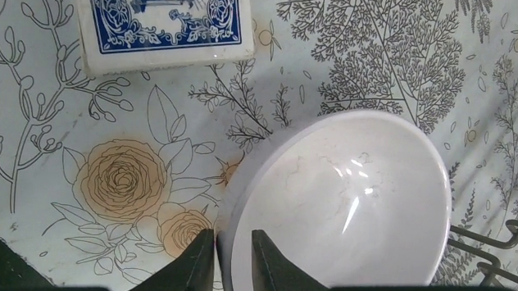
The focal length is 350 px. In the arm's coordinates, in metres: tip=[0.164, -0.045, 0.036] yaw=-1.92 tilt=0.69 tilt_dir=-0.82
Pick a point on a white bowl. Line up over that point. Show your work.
White bowl: at (340, 184)
Where the gripper would land: (213, 210)
Gap right in the image ≈ 0.063 m
Gap up in the image ≈ 0.012 m
Image right, in the arm's axes = (cos(yaw), sin(yaw)) = (cos(-1.92), sin(-1.92)) = (-0.342, -0.940)
Image up, in the arm's axes = (-sin(yaw), cos(yaw)) = (0.940, -0.342)
Move = gap right × image right + gap up × image up = 0.063 × (-0.342, -0.940) + 0.012 × (0.940, -0.342) = (-0.010, -0.063) m
Goal = tip + move = (0.164, -0.045) + (-0.010, -0.063) = (0.154, -0.108) m
Distance to move = √((-0.010)² + (-0.063)²) = 0.064 m
Lined up already (within 0.02 m)? 0.064 ≥ 0.02, so no
